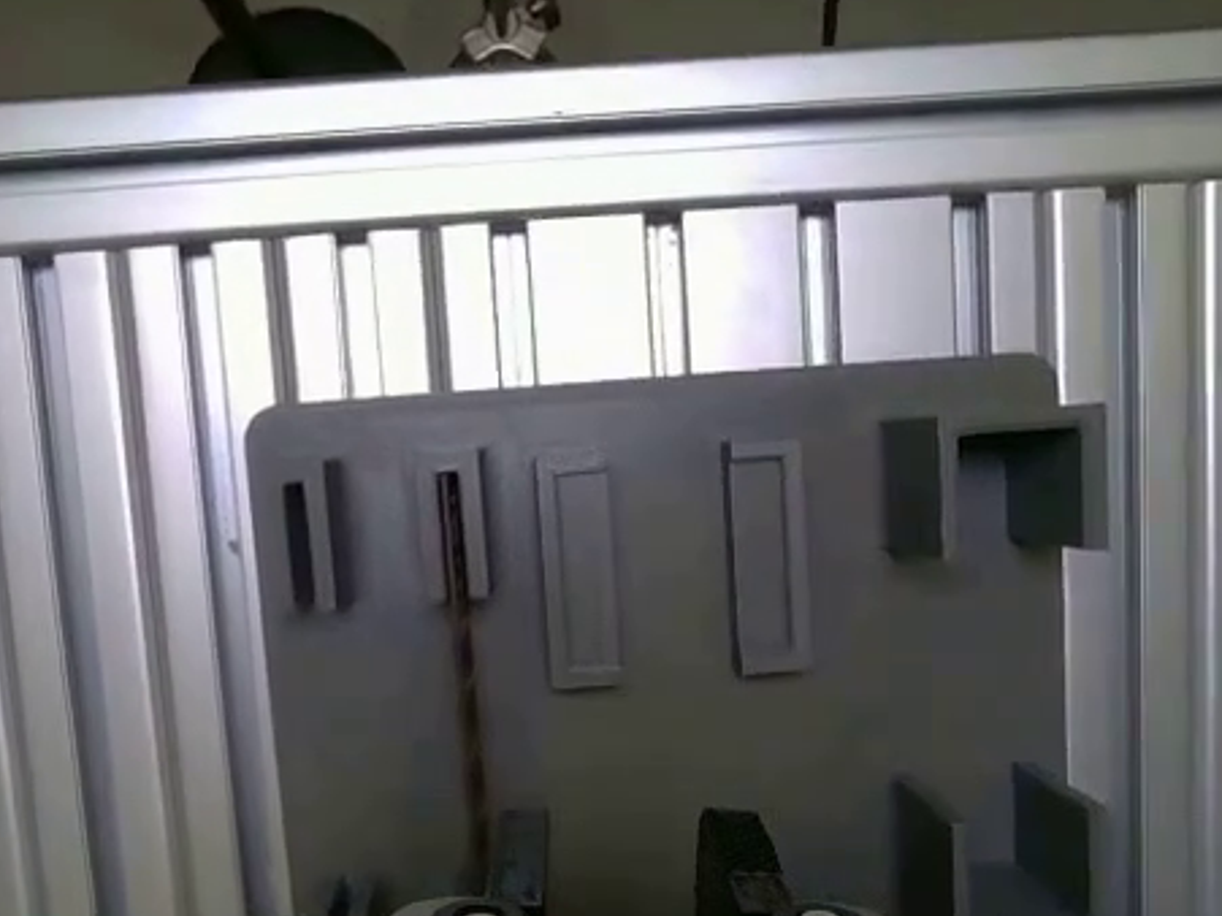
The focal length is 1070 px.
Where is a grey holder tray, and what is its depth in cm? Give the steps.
Location: (768, 592)
Opposite edges: (279, 775), (1063, 719)
Apparent size = √((1063 - 279)² + (775 - 719)²) = 786 px
Physical size ≈ 20.5 cm
Depth = focal length · physical size / apparent size = 1070 · 20.5 / 786 = 27.9 cm
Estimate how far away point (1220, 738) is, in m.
0.287
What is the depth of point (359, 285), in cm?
27.2
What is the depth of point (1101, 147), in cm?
27.2
